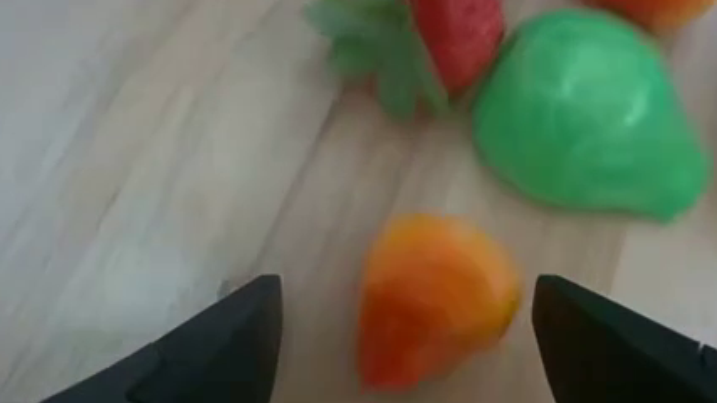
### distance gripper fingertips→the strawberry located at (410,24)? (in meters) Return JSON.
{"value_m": 0.055}

